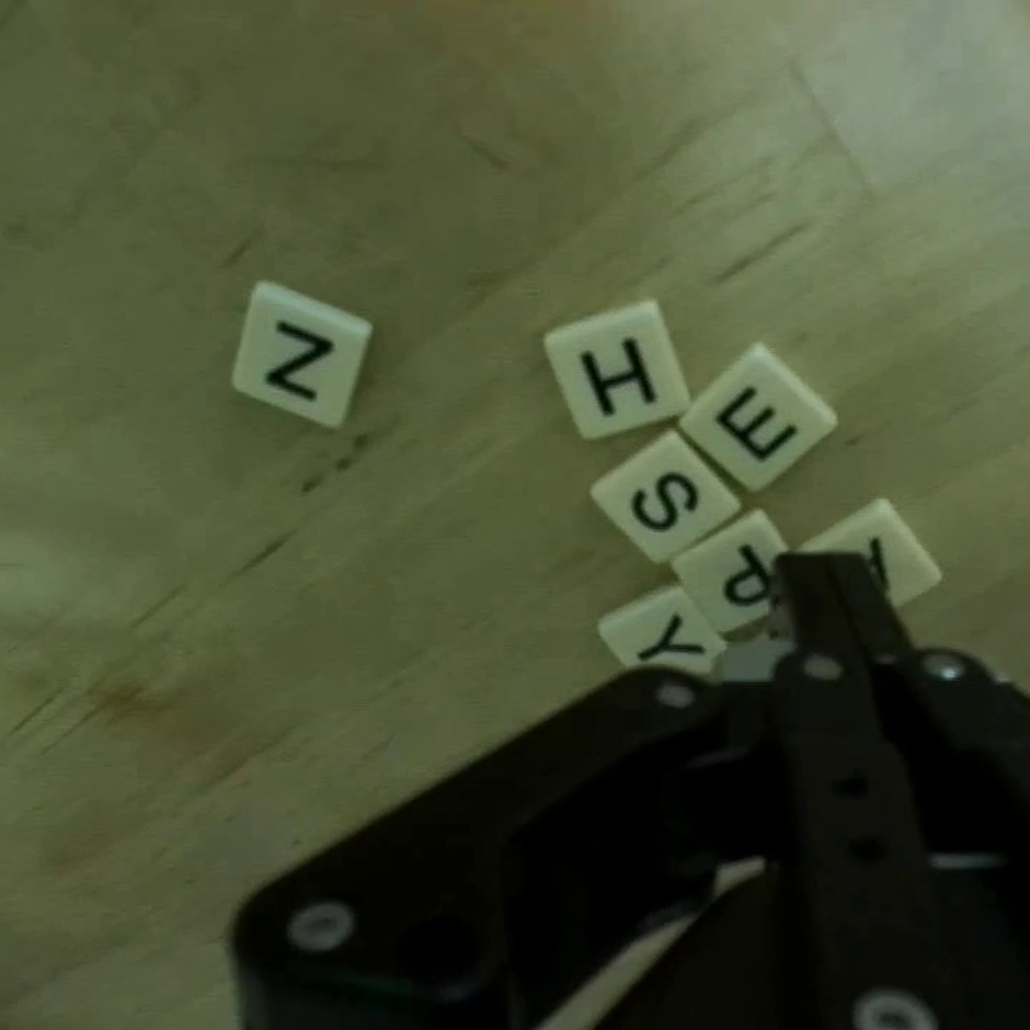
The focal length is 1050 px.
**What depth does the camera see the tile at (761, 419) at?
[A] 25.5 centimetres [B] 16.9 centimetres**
[B]

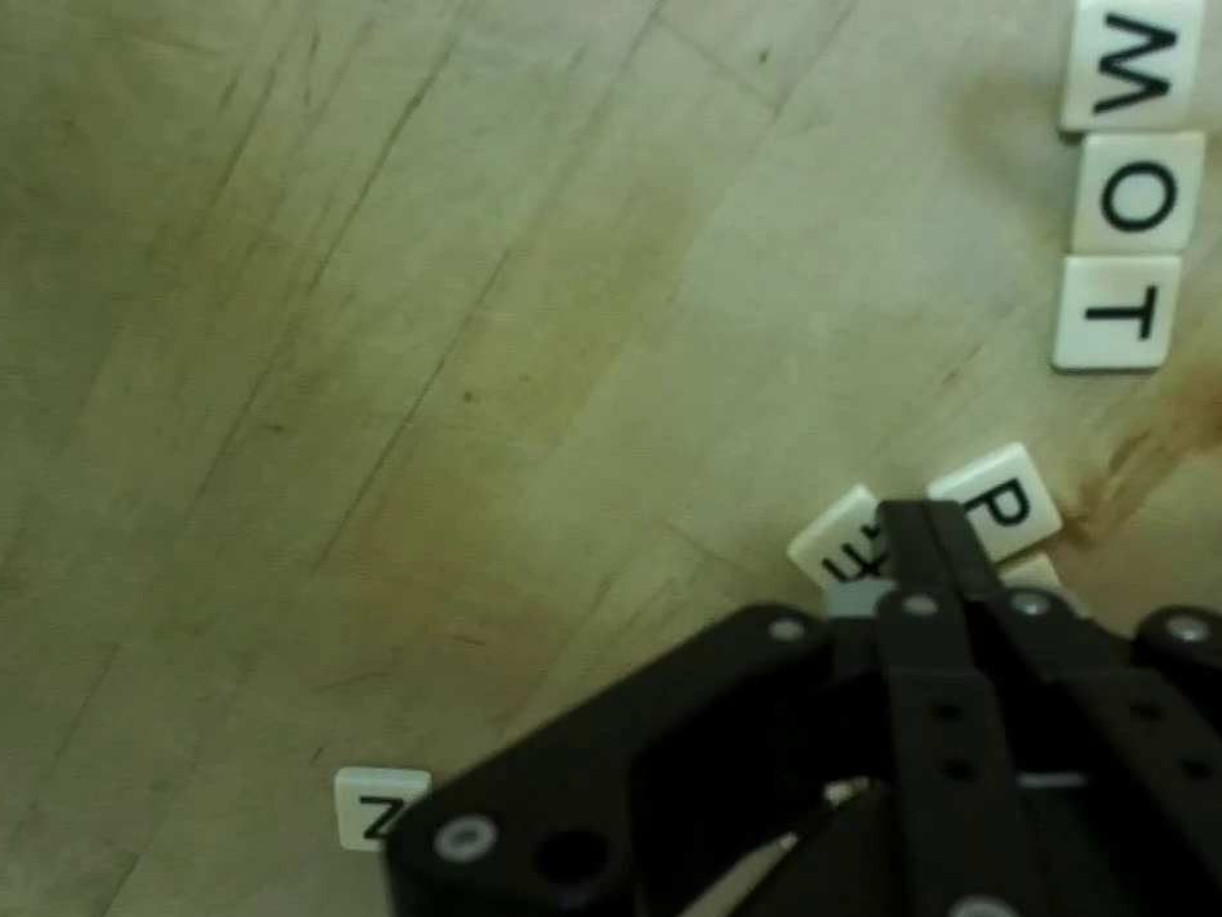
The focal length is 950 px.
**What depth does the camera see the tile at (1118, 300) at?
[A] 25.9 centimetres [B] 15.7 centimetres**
[B]

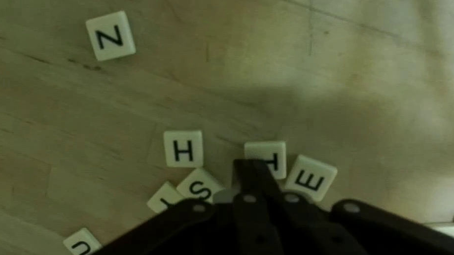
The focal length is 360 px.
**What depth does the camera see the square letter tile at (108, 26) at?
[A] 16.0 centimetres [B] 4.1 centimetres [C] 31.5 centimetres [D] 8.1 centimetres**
[A]

